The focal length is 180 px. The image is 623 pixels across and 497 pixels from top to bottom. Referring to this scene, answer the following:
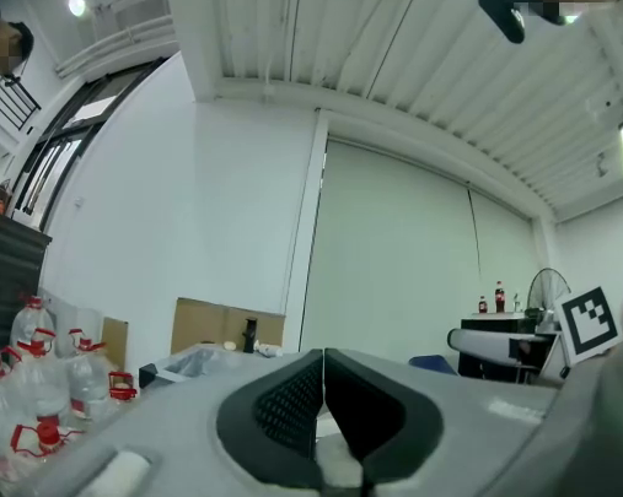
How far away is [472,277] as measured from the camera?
1.487 metres

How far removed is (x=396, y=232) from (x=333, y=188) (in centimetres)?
64.7

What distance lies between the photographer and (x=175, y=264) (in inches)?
38.02

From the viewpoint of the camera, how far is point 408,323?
4.163 feet

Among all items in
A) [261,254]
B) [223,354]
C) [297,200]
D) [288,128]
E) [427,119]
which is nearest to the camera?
[223,354]

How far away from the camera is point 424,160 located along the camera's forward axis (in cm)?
172.9

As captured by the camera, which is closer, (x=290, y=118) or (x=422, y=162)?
(x=290, y=118)

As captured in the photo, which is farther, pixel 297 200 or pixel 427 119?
pixel 427 119

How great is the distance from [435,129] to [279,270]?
213.1 cm

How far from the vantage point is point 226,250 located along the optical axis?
40.76 inches

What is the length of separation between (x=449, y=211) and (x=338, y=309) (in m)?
1.575

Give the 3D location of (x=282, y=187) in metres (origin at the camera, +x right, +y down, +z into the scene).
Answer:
(-0.198, -0.409, 1.209)

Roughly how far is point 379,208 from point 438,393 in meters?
1.611

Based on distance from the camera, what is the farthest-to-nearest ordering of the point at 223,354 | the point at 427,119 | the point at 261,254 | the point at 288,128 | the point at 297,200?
the point at 427,119, the point at 288,128, the point at 297,200, the point at 261,254, the point at 223,354

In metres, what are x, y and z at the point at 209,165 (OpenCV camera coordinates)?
(-0.724, -0.594, 1.188)

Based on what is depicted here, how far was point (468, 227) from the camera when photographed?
165.6 cm

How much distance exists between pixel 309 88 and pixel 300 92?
0.094 m

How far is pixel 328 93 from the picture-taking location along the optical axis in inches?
56.65

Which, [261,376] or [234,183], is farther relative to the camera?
[234,183]

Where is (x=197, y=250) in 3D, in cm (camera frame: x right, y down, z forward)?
(-67.1, 0.8, 101.0)

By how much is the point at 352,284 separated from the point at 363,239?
1.188ft

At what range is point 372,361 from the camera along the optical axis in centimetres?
8.3

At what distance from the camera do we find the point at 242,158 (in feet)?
4.057
